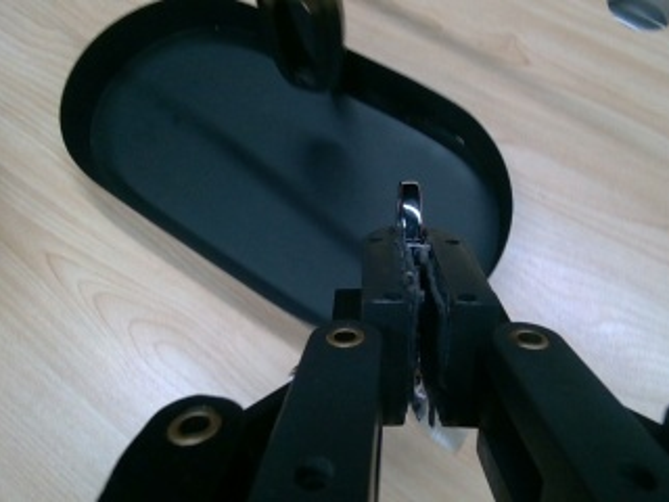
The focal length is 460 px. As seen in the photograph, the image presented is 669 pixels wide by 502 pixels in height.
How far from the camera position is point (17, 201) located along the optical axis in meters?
0.317

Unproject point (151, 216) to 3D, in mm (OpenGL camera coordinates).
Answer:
(-107, 20, -277)

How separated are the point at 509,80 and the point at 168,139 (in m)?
0.233

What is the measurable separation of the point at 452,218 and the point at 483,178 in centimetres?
3.2

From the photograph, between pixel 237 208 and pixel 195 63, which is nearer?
pixel 237 208

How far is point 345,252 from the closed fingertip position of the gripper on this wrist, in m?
0.160

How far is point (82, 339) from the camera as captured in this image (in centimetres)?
27.8

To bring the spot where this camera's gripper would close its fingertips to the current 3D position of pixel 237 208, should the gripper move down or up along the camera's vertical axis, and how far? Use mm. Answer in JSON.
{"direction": "up", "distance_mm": 33}

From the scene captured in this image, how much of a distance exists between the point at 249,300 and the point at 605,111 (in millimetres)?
256

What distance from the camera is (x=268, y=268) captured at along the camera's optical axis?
0.900 ft

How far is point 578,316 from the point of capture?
242mm

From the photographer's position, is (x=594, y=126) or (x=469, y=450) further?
(x=594, y=126)

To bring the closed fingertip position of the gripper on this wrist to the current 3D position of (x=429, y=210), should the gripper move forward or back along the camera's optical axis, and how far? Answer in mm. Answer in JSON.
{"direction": "forward", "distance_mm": 161}

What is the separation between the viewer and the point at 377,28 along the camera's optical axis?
1.074ft

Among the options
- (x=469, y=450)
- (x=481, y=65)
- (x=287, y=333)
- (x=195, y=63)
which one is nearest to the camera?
(x=469, y=450)

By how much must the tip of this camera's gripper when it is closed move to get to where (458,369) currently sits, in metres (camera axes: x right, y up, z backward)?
(0.003, -0.014, 0.034)

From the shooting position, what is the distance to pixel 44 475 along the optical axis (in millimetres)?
256

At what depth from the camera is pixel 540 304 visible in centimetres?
24.7

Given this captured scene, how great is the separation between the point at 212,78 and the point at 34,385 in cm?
22.2

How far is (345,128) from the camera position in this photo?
29.8 centimetres

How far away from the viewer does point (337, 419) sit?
5.7 cm

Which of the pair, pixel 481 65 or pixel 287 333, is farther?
pixel 481 65

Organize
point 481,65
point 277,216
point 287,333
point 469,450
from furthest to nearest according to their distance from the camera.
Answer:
1. point 481,65
2. point 277,216
3. point 287,333
4. point 469,450

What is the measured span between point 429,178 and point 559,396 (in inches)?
9.11

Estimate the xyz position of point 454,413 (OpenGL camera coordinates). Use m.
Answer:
(0.022, -0.029, -0.079)

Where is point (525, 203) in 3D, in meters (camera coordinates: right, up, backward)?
(0.117, 0.029, -0.268)

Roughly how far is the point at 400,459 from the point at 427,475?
0.052 feet
